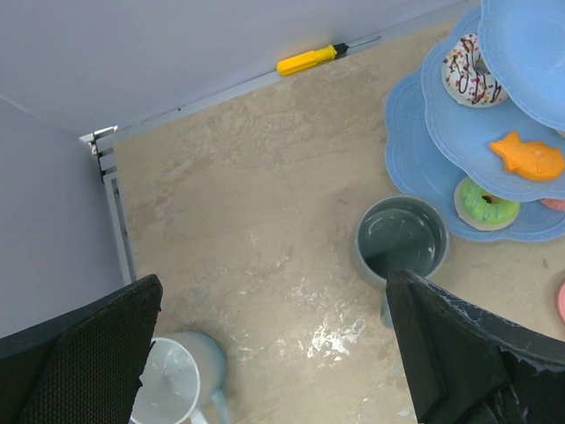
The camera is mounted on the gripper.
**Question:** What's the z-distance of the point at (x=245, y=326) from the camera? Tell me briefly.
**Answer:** 46.2 cm.

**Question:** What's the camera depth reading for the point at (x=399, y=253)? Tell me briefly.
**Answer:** That's 44.0 cm.

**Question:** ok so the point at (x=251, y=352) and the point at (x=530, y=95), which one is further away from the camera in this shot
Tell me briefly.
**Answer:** The farther one is the point at (x=251, y=352).

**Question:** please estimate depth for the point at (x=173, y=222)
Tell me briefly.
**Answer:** About 50.8 cm.

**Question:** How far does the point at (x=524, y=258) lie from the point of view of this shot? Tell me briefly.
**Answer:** That's 41.4 cm.

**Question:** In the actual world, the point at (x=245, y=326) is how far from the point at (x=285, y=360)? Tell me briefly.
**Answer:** I get 6.3 cm.

